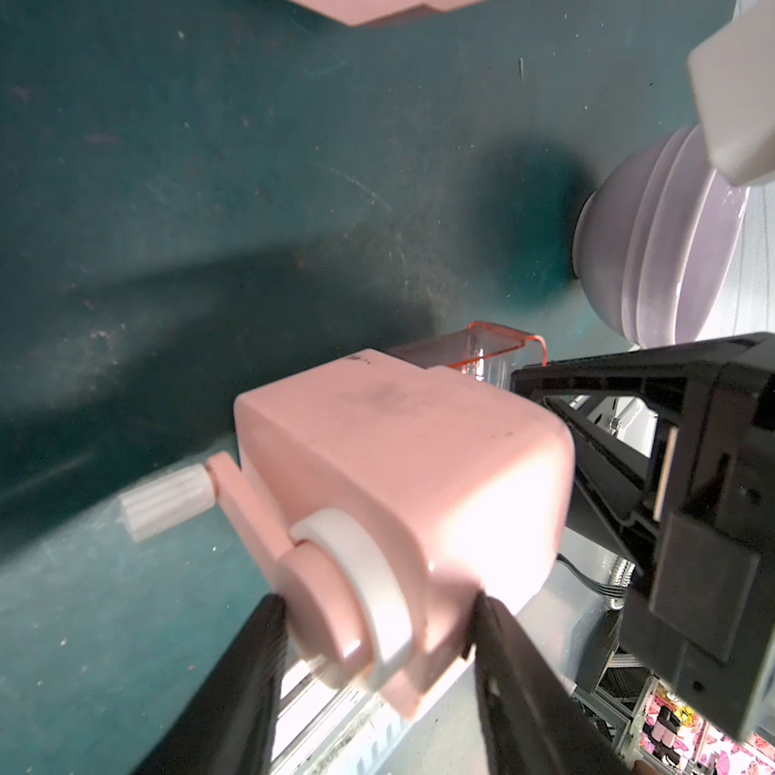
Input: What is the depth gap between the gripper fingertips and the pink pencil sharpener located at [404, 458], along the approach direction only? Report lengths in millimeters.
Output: ~15 millimeters
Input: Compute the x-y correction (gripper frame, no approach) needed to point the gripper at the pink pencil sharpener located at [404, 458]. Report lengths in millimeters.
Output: 5 millimeters right, 31 millimeters up
